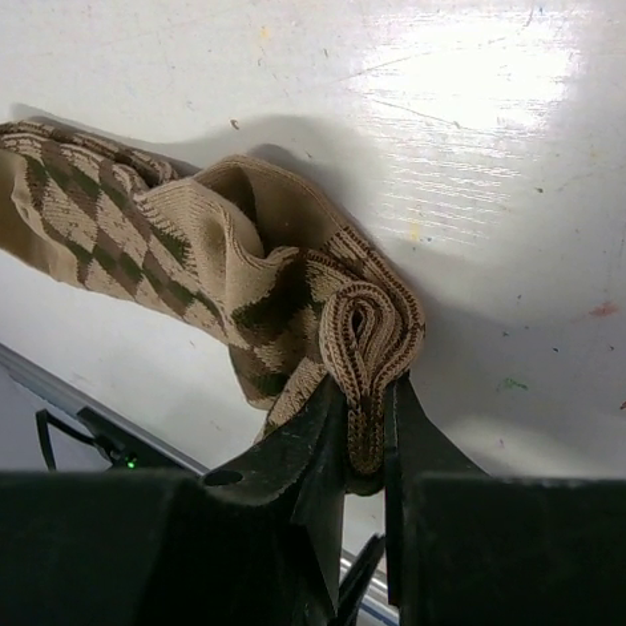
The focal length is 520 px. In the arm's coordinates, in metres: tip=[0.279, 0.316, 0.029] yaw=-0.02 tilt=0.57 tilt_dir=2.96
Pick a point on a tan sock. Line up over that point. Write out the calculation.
Tan sock: pixel (237, 249)
Spot straight below the gripper: (402, 342)
Error right in the picture ≈ -0.036 m
Error up in the picture ≈ 0.035 m
Picture right, in the arm's axes = (cos(yaw), sin(yaw)) = (cos(-0.02), sin(-0.02)) = (1.000, -0.020)
Picture up, in the arm's axes = (-sin(yaw), cos(yaw)) = (0.020, 1.000)
Move = error right × picture right + error up × picture up = -0.036 × (1.000, -0.020) + 0.035 × (0.020, 1.000) = (-0.035, 0.036) m
Goal = tip + move = (0.279, 0.316) + (-0.035, 0.036) = (0.244, 0.352) m
Length of the move = √((-0.035)² + 0.036²) = 0.050 m
Lined up to begin with (within 0.02 m)? 0.050 ≥ 0.02, so no
